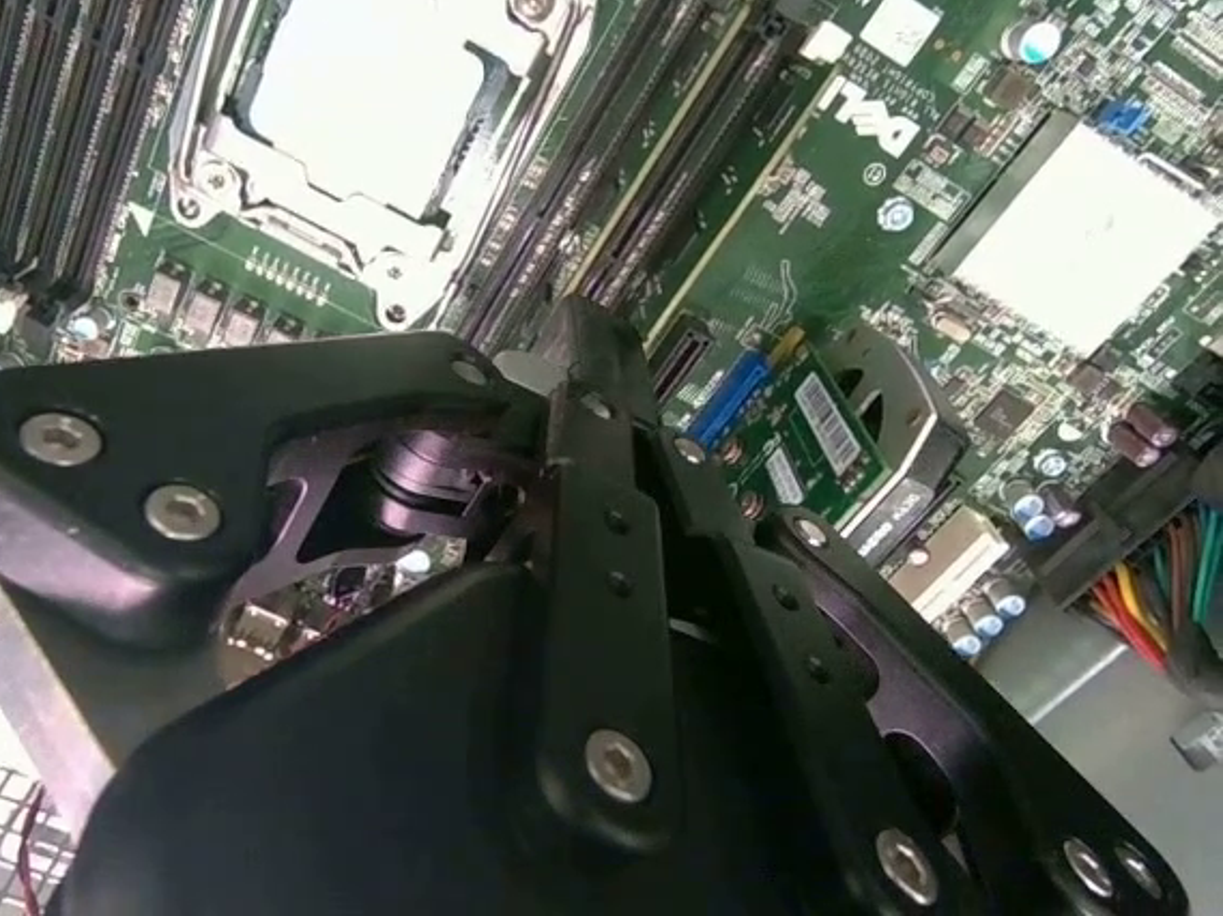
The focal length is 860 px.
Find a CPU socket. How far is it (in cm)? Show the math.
Position in the image: (385, 61)
Edges: (197, 44), (533, 142)
Size in pixels = √((533 − 197)² + (142 − 44)²) = 350 px
Actual size ≈ 7.7 cm
Depth = focal length × actual size / size in pixels = 860 × 7.7 / 350 = 18.9 cm
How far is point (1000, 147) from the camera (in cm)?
19.4
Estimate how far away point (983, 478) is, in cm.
23.7
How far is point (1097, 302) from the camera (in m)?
0.199
